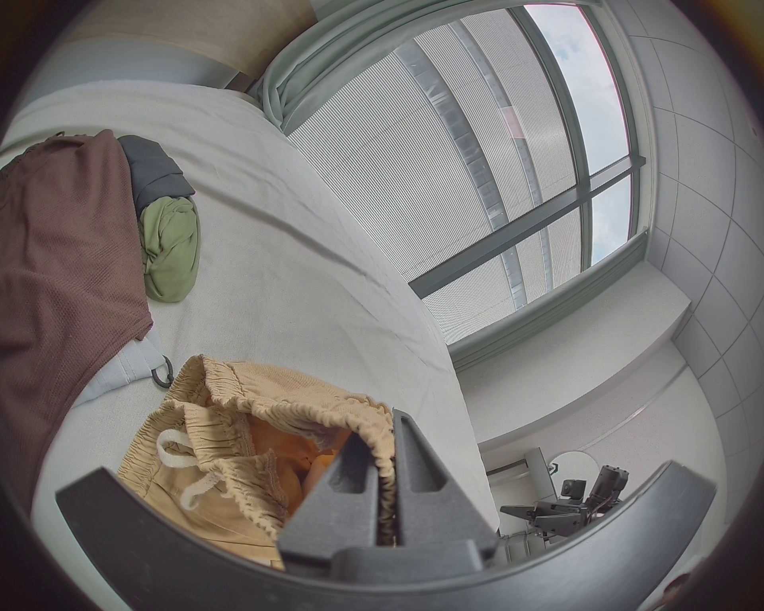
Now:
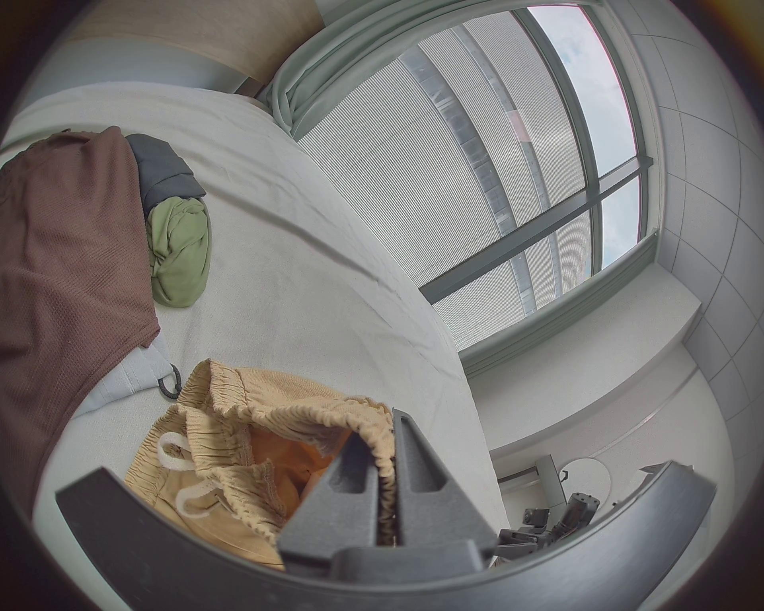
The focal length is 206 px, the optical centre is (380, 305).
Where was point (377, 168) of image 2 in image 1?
[367, 163]
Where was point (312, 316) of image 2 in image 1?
[299, 310]
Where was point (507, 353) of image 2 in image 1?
[496, 347]
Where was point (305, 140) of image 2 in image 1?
[295, 134]
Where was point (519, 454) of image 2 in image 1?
[509, 446]
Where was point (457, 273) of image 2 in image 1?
[446, 267]
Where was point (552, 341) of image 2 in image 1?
[541, 335]
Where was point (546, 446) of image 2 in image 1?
[534, 439]
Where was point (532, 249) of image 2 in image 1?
[523, 245]
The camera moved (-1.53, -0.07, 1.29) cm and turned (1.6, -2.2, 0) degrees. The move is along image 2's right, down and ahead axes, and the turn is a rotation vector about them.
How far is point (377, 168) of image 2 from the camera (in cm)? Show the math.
Same point in image 1: (367, 163)
Lens distortion: too large to triangulate
Depth ≈ 100.2 cm
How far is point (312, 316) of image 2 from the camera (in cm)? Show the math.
Same point in image 1: (299, 310)
Lens distortion: small
Corrected for the turn = (299, 310) rotated by (-1.6, 2.2, 0) degrees = (308, 316)
Parallax in x = 308 - 312 = -4 px, too small to triangulate
Depth ≈ 35.3 cm
